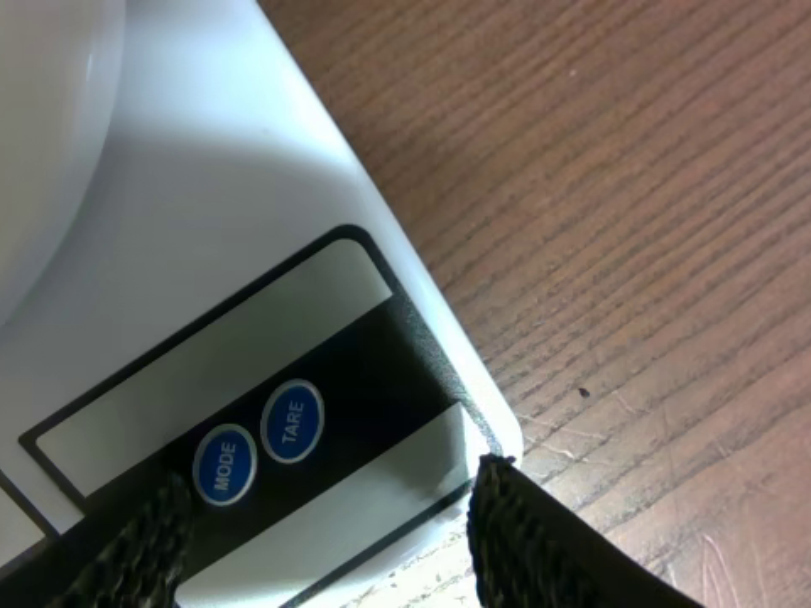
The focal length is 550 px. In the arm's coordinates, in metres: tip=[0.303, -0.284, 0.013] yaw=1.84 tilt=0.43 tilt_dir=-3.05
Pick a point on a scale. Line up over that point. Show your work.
Scale: pixel (230, 348)
Where the gripper would land: (326, 491)
Offset right in the image ≈ -0.017 m
Offset up in the image ≈ 0.026 m
Image right, in the arm's axes = (cos(yaw), sin(yaw)) = (cos(1.84), sin(1.84)) = (-0.266, 0.964)
Image up, in the arm's axes = (-sin(yaw), cos(yaw)) = (-0.964, -0.266)
Move = offset right × image right + offset up × image up = -0.017 × (-0.266, 0.964) + 0.026 × (-0.964, -0.266) = (-0.021, -0.023) m
New position = tip + move = (0.303, -0.284) + (-0.021, -0.023) = (0.282, -0.307) m
Distance to move = √((-0.021)² + (-0.023)²) = 0.031 m
Lined up already (within 0.02 m)? 0.031 ≥ 0.02, so no
